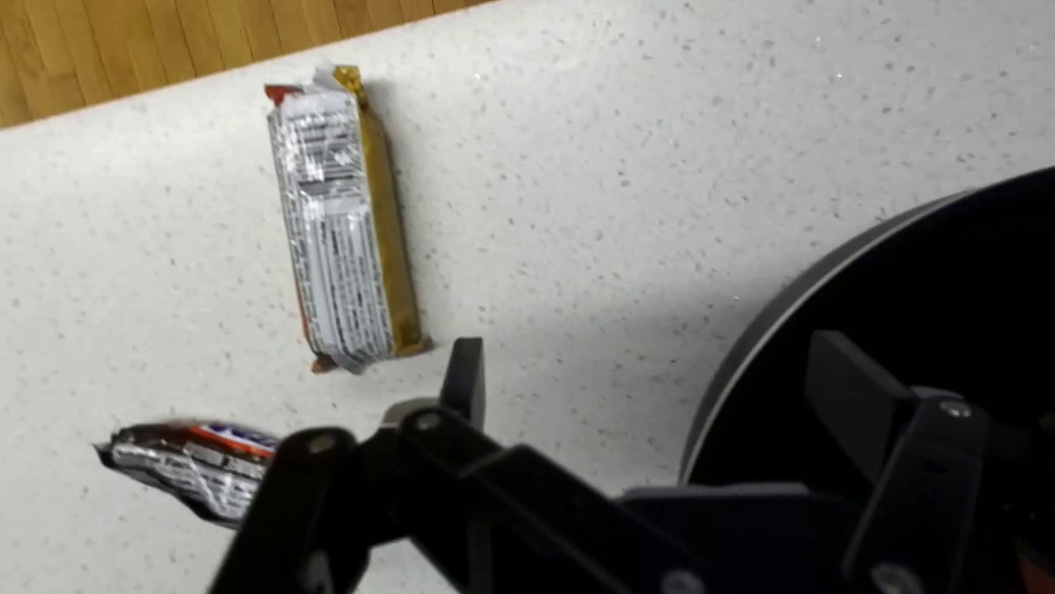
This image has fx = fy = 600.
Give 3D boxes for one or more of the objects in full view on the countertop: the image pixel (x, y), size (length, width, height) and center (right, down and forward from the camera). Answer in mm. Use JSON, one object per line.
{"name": "brown candy bar wrapper", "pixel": [356, 299], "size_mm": [114, 42, 27], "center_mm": [-71, -29, 242]}

